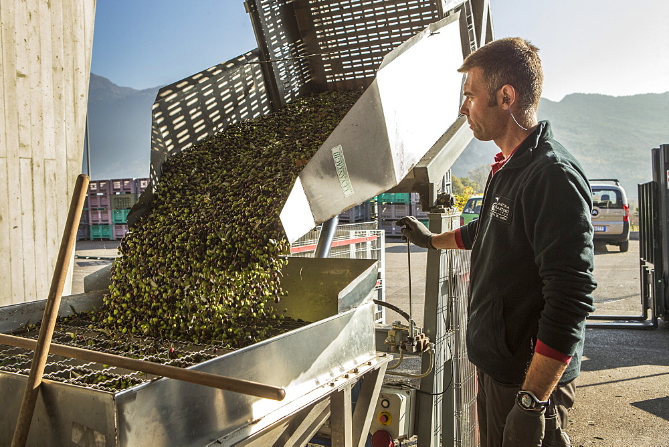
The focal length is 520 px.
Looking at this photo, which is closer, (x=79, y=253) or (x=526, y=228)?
(x=526, y=228)

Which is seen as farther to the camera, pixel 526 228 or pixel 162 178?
pixel 162 178

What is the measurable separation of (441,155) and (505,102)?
32.8 inches

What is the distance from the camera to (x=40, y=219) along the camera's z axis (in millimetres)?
4473

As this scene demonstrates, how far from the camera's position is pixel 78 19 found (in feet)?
15.5

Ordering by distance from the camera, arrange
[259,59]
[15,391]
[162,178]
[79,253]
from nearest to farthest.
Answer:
[15,391], [162,178], [259,59], [79,253]

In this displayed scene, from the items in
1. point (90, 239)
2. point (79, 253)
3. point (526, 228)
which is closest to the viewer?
point (526, 228)

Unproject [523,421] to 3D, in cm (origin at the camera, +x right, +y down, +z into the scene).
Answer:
(60, 63, 167)

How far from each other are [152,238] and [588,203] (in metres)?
1.96

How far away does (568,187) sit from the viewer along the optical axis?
165 centimetres

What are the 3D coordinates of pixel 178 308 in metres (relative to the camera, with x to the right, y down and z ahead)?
(-0.70, 0.38, 2.34)

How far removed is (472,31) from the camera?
9.84 feet

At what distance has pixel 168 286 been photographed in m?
2.41

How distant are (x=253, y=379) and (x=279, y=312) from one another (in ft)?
3.76

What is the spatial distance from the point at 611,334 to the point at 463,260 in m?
4.90

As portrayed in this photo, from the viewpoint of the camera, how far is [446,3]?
10.0 ft

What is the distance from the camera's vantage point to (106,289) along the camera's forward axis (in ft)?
9.22

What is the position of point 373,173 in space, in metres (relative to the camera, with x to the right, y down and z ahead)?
(0.16, -0.21, 2.18)

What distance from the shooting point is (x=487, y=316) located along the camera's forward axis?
1900 mm

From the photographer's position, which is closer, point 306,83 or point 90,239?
point 306,83

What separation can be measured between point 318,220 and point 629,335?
20.3 ft

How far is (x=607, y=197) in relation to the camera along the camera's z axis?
12.7m

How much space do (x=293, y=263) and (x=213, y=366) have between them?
4.63 ft
